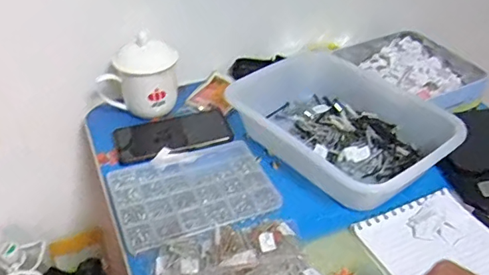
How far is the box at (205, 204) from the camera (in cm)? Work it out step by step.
Opposite edges: (115, 215), (262, 169)
Real size ≈ 19.6 cm
Size in pixels = sqrt((262 - 115)^2 + (215 - 169)^2) = 154 px
Focal length ≈ 500 px
Distance from the camera = focal length * real size / size in pixels = 500 * 19.6 / 154 = 63.6 cm
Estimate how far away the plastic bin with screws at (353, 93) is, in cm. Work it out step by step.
Opposite edges: (239, 79), (423, 174)
Real size ≈ 28.6 cm
Size in pixels = sqrt((423 - 239)^2 + (174 - 79)^2) = 207 px
Distance from the camera = focal length * real size / size in pixels = 500 * 28.6 / 207 = 69.1 cm
